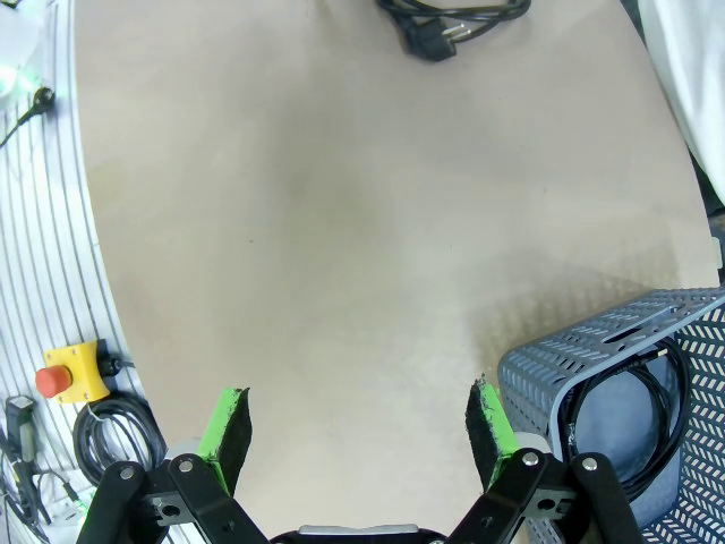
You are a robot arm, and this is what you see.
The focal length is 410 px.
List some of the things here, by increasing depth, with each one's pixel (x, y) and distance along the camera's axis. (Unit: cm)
- black power plug cable: [426, 36], 29.4 cm
- gray plastic basket: [699, 421], 30.3 cm
- coiled black cable: [667, 443], 31.2 cm
- black power plug cable: [43, 99], 42.5 cm
- coiled black cable: [93, 453], 45.3 cm

